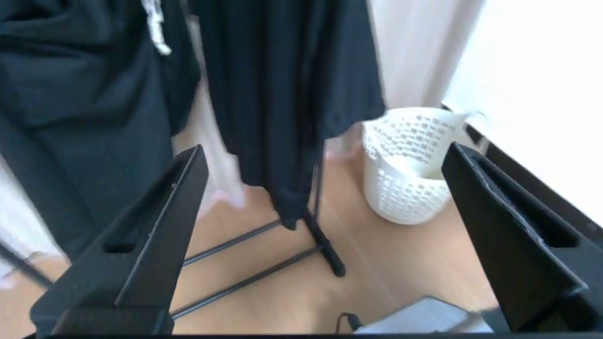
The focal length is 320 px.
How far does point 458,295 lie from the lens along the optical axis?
1.120 meters

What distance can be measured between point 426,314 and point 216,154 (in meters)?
0.824

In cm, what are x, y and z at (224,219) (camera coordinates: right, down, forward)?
(-31.2, 20.5, 131.2)

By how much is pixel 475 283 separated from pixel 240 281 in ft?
2.797

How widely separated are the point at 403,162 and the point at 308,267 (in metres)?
0.661

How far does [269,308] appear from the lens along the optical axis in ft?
3.511

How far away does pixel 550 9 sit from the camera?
1.006 metres

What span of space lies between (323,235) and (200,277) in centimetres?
47.7

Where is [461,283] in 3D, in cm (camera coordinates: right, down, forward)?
(58.2, 41.4, 115.1)

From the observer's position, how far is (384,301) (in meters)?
1.097

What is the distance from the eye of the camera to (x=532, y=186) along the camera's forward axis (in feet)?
4.501

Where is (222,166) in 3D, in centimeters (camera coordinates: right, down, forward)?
(-29.1, -1.2, 119.7)

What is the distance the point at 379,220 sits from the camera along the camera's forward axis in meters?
1.335

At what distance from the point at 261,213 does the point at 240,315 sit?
41.6 cm

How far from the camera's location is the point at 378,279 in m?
1.154

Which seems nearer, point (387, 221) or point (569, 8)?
point (569, 8)

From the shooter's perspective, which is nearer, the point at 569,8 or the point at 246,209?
the point at 569,8

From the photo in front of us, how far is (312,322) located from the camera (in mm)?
1043

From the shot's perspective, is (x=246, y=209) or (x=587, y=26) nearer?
(x=587, y=26)

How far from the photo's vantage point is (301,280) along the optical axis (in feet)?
3.747

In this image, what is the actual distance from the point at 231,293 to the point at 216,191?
404 mm
